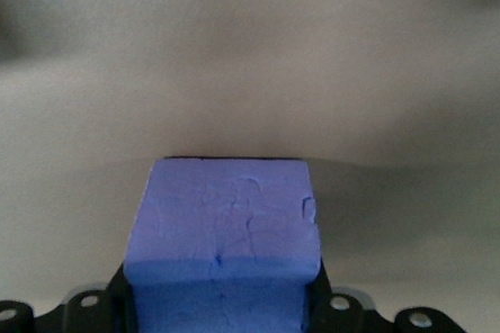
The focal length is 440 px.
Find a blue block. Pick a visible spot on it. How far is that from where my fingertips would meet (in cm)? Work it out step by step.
Where the fingertips would meet: at (226, 277), depth ≈ 16.4 cm
Blue block: at (223, 254), depth ≈ 12.9 cm
Ahead = object depth − fingertip depth = 12.9 − 16.4 = -3.5 cm
Right of the fingertips ≈ 0.1 cm
Down from the fingertips ≈ -2.0 cm
Total distance = √(ahead² + right² + down²) = √((-3.5)² + 0.1² + (-2.0)²) = 4.0 cm
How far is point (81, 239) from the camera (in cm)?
19.2
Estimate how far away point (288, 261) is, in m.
0.127
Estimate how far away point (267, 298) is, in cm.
13.0
